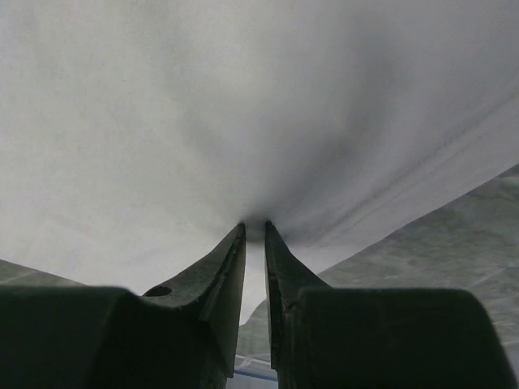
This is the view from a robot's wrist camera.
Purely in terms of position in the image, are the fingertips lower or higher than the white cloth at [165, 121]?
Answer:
lower
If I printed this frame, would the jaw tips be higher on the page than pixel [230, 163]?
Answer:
no
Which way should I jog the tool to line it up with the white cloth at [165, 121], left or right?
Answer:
left
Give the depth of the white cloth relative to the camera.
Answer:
10.5 centimeters
